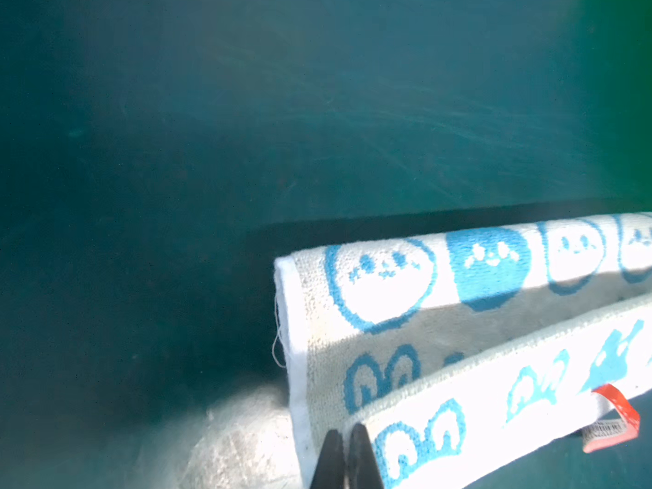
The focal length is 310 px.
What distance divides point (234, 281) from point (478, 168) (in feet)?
0.440

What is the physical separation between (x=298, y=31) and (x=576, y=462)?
0.925ft

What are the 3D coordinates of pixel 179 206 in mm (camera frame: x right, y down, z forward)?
(-55, -13, 121)

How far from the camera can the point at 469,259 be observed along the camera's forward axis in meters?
0.130

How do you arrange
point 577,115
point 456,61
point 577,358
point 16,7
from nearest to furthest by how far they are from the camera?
point 16,7 < point 577,358 < point 456,61 < point 577,115

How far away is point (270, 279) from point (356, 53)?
103mm

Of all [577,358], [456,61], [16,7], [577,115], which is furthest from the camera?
[577,115]

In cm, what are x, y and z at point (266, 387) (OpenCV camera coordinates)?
(-2.4, 5.6, 13.2)

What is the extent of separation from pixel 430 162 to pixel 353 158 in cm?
4.2

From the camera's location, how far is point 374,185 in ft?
0.473

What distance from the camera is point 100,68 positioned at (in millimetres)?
113

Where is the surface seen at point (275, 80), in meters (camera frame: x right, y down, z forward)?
(-0.021, -0.064, 0.130)

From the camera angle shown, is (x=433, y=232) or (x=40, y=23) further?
(x=433, y=232)

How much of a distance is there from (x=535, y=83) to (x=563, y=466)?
0.220 metres

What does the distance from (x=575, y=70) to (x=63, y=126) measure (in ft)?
0.853

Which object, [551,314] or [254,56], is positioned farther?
[551,314]

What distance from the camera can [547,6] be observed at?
0.173 metres

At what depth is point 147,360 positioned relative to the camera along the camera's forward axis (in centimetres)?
12.0

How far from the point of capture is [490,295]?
13.6 cm

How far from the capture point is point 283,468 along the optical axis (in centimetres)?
13.5

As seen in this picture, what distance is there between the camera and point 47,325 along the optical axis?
111 millimetres

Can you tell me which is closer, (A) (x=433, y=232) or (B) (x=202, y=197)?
(B) (x=202, y=197)

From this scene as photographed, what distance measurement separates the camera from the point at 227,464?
0.128m
